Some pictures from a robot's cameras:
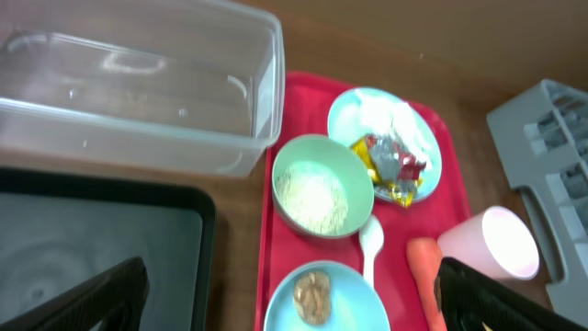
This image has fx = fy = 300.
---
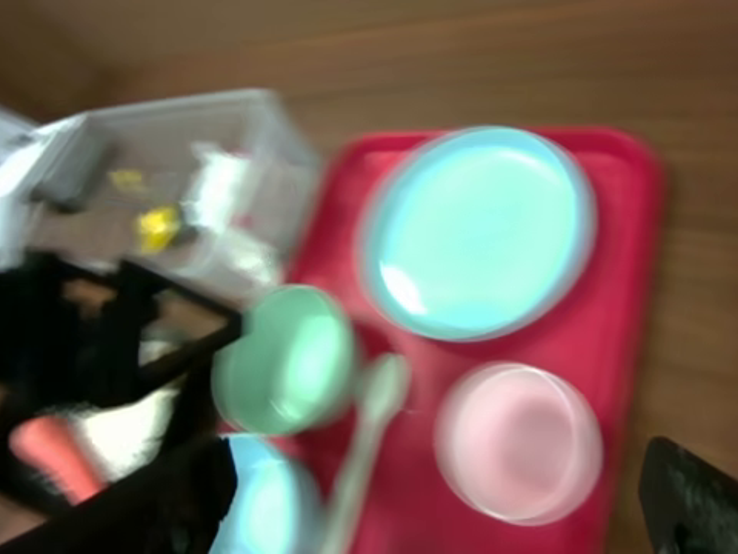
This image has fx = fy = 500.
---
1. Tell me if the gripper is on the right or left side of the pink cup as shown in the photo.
Left.
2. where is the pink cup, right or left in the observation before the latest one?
Right.
